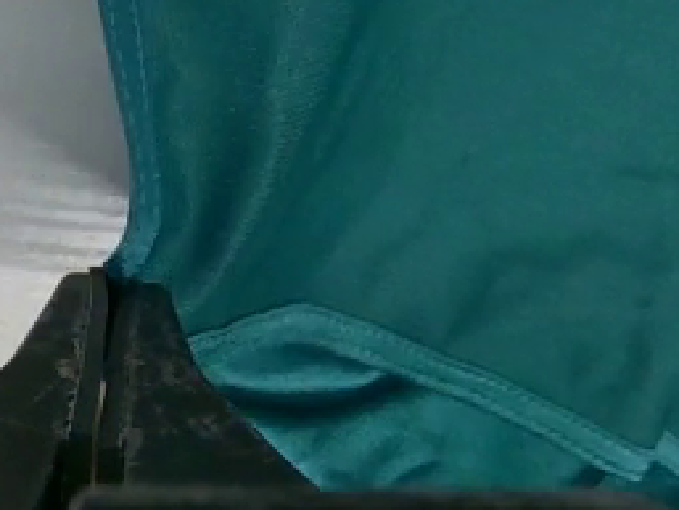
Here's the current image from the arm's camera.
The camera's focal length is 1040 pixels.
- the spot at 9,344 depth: 22.2 centimeters
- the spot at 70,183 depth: 21.5 centimeters
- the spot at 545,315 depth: 26.0 centimeters
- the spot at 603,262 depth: 26.2 centimeters
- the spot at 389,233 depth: 23.9 centimeters
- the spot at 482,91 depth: 23.6 centimeters
